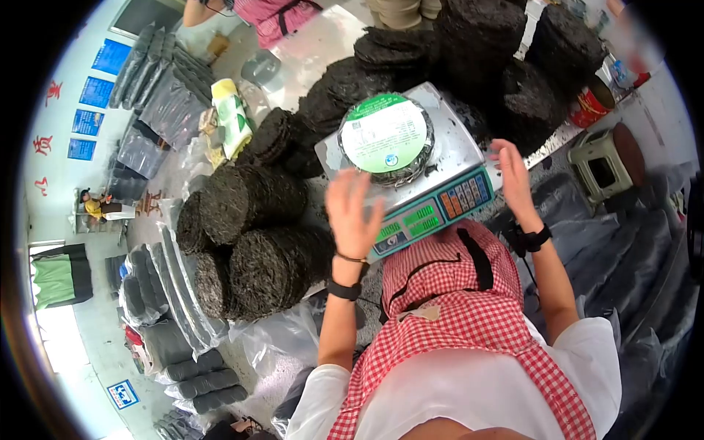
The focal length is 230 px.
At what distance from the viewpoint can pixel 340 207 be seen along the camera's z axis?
341mm

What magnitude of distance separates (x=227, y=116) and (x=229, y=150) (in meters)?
0.215

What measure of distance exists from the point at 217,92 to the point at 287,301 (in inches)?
44.68

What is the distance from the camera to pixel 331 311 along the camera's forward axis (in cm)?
38.0

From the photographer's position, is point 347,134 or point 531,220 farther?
point 347,134

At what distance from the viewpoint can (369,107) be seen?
38.5cm

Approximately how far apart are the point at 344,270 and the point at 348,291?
0.038 meters

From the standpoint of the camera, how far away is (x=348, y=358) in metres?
0.379

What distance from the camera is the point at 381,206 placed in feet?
1.198

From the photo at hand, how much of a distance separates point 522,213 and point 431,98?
1.037 ft

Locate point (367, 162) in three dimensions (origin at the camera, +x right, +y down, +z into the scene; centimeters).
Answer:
(0.8, -11.6, 38.9)

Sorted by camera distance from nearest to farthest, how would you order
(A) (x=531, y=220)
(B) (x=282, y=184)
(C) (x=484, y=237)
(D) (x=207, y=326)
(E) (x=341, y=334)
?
1. (A) (x=531, y=220)
2. (E) (x=341, y=334)
3. (C) (x=484, y=237)
4. (B) (x=282, y=184)
5. (D) (x=207, y=326)

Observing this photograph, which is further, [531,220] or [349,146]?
[349,146]

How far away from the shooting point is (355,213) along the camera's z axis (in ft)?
1.100

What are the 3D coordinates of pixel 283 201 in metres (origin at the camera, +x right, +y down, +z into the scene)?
(-0.238, -0.080, 0.652)

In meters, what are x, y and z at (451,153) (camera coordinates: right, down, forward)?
(0.185, -0.154, 0.424)

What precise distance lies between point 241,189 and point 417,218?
0.420 meters

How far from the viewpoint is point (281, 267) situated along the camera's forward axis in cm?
44.2

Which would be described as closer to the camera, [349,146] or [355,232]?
[355,232]

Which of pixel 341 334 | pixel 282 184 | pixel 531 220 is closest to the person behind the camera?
pixel 531 220

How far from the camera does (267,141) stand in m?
0.657

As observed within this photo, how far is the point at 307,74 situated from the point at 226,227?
5.414ft

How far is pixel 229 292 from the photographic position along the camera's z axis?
20.54 inches
